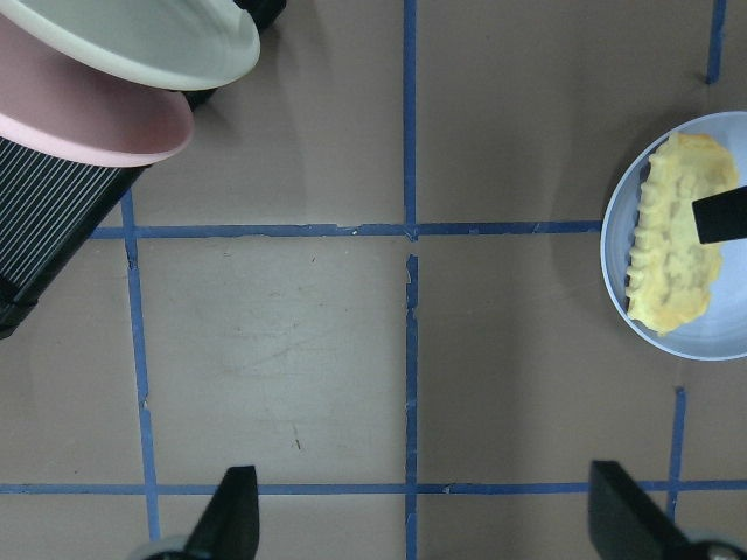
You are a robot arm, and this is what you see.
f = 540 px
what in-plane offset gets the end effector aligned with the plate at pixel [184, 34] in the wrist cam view 14.7 centimeters to the left, then 20.3 centimeters up
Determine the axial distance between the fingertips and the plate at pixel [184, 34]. ~23.7 centimeters
